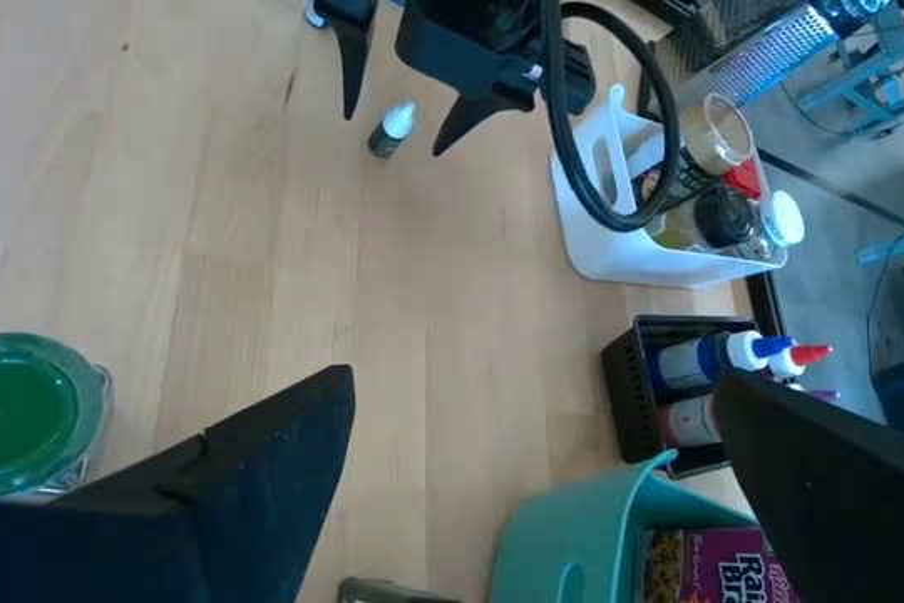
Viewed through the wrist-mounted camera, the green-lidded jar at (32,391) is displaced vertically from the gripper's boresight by 21 millimetres down.
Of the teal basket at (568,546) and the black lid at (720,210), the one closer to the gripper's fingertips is the teal basket.
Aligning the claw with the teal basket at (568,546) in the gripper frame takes 27 millimetres right and 150 millimetres down.
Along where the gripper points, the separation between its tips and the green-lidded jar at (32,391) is 35 millimetres.
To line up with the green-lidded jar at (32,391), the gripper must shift left.
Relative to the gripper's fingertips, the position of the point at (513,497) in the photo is lower.
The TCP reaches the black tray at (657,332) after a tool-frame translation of 117 millimetres right, 115 millimetres down and 285 millimetres forward.
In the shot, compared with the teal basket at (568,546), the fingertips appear higher.
